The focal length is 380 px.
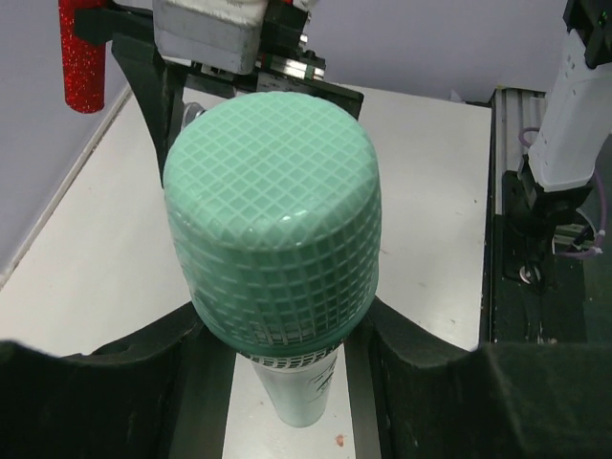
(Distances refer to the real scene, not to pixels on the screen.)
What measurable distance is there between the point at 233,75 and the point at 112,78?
634mm

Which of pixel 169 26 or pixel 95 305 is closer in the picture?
pixel 169 26

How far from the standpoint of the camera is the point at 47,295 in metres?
0.560

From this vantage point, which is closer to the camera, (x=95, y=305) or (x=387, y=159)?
(x=95, y=305)

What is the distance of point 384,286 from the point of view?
55.3 cm

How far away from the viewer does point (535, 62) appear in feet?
2.203

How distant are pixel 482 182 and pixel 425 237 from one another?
0.505ft

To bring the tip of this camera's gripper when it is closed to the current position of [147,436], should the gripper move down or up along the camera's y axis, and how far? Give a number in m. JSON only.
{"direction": "down", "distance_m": 0.017}

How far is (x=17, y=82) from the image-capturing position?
0.555 metres

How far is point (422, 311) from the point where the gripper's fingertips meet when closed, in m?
0.430

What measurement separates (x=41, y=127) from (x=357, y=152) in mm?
722

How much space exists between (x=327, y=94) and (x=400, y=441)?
0.190 meters

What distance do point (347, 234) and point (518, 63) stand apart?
2.590 ft

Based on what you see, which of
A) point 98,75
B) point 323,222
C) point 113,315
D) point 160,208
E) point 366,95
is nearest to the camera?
point 323,222

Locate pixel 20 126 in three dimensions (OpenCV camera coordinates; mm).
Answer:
(-446, -166, 573)

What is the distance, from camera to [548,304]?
529mm

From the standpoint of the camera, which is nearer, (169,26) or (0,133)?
(169,26)

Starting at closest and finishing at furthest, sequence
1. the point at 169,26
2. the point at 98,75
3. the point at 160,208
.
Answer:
the point at 169,26, the point at 98,75, the point at 160,208

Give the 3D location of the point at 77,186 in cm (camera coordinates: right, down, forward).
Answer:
(-40.6, -8.3, 65.3)

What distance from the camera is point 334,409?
477 millimetres

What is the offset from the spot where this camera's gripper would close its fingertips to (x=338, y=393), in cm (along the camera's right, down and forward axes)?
(4.5, 18.9, 33.7)

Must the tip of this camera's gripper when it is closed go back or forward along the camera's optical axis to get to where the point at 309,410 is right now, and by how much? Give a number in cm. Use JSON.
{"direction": "forward", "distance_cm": 3.6}

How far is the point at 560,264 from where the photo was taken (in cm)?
55.8

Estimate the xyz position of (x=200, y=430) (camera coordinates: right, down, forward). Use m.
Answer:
(-0.027, 0.048, 0.091)

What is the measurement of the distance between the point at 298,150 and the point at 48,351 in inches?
24.06

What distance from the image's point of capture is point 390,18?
2.171ft

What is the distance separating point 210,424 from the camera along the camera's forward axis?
101mm
